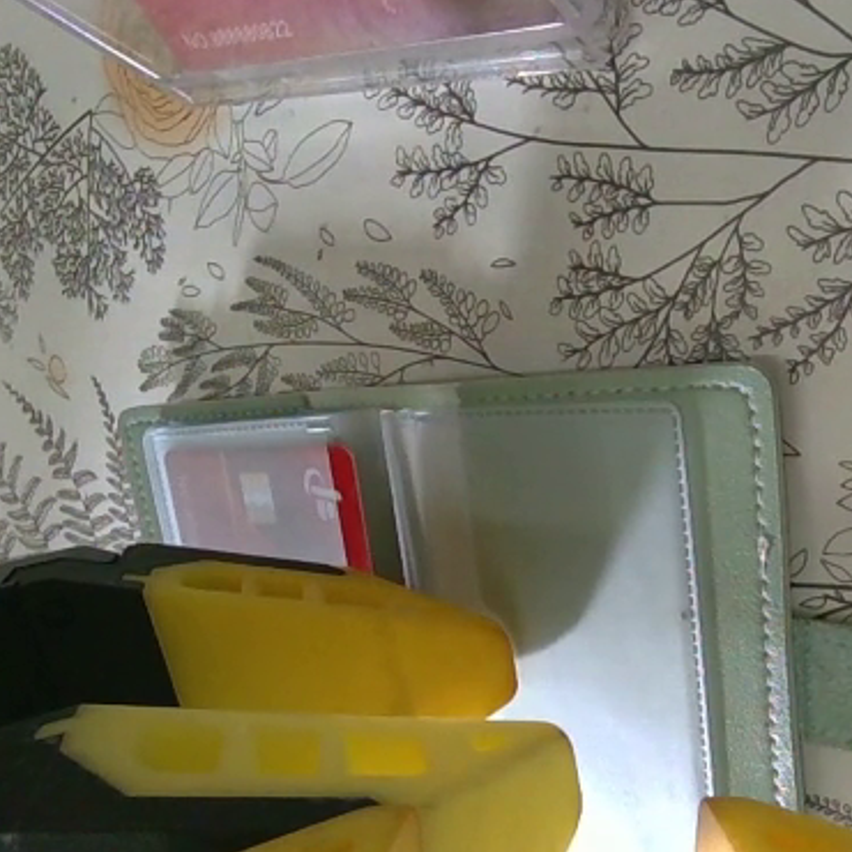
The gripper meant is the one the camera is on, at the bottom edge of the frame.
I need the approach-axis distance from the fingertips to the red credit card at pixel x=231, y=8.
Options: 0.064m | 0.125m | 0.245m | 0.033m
0.125m
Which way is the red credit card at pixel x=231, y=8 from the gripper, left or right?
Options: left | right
left
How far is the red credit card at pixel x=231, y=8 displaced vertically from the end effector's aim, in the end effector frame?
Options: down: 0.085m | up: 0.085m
up: 0.085m
